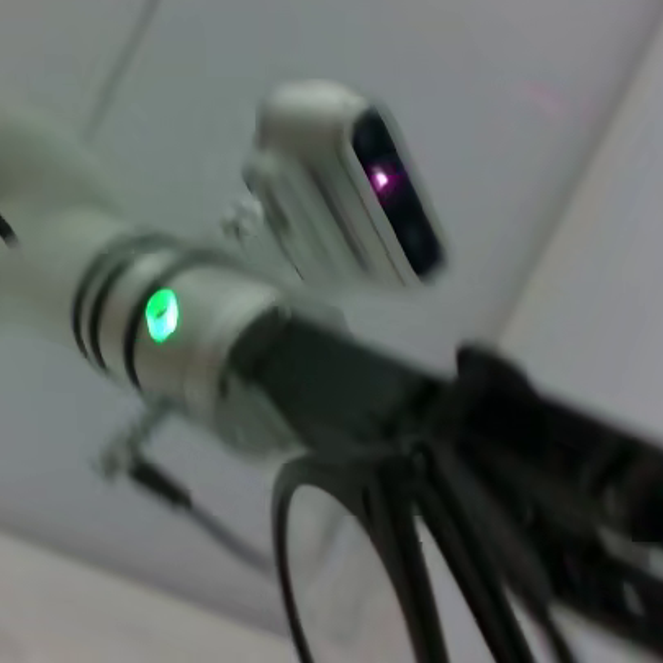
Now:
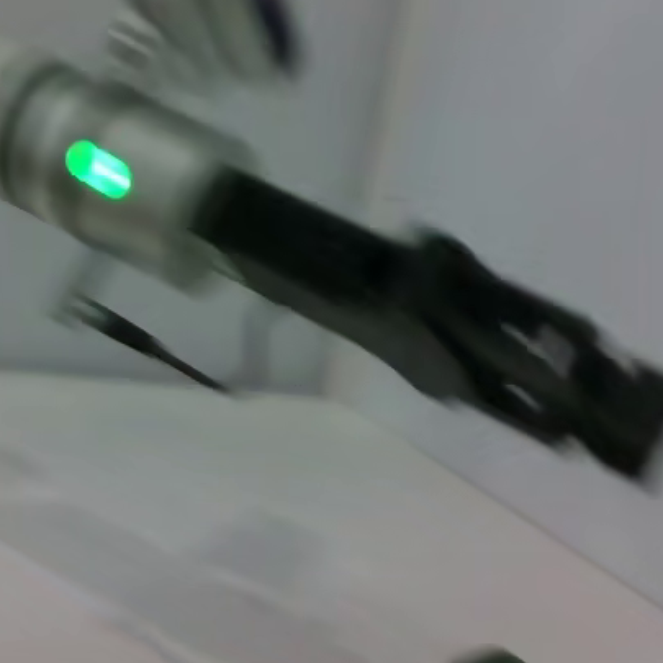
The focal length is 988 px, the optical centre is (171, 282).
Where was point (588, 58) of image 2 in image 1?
[656, 405]
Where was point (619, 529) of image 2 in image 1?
out of view
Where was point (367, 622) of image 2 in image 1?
out of view
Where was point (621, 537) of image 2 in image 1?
out of view
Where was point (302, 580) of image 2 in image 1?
out of view
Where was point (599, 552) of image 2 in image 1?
out of view
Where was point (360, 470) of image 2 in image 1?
out of view
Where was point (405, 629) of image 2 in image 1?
out of view
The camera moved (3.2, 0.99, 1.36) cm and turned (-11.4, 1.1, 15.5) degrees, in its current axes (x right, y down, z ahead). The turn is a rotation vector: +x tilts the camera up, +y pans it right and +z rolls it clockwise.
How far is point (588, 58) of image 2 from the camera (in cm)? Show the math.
Match in image 1: (656, 405)
Lens distortion: small
Without the rotation = (656, 405) rotated by (11.4, -1.1, -15.5) degrees = (625, 78)
Shift in x = 625 - 588 = 37 px
Pixels from centre = 625 - 171 = 454 px
Depth = (focal length × move right - pixels from centre × move ahead) / shift = (988 × 3.2 - 454 × 1.36) / 37 = (3161.6 - 617.44) / 37 = 2544.16 / 37 = 68.8 cm
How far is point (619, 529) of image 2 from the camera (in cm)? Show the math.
Match in image 1: out of view, so can't triangulate
Depth ≈ 67.1 cm
